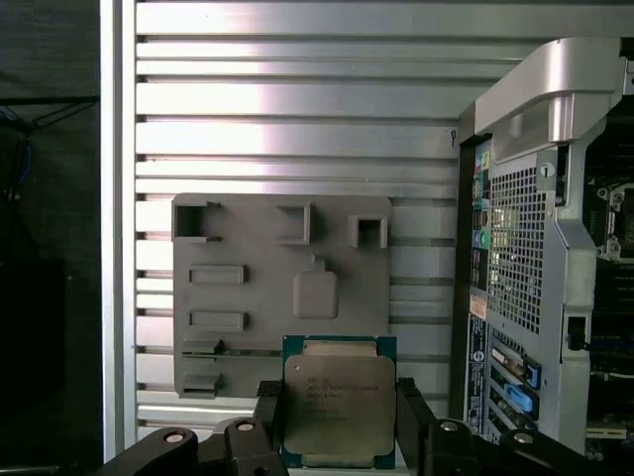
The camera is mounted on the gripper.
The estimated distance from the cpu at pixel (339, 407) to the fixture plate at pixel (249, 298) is 25.9 centimeters.
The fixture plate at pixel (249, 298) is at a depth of 39.7 centimeters.
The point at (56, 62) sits 124.7 centimeters from the camera.
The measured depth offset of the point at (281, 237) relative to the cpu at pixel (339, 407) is 23.9 centimeters.
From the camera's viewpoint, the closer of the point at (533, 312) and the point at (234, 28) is the point at (533, 312).
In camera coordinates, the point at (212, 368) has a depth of 40.2 centimeters.
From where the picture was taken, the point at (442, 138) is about 38.9 centimeters away.
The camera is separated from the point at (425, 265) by 39.6 centimeters.
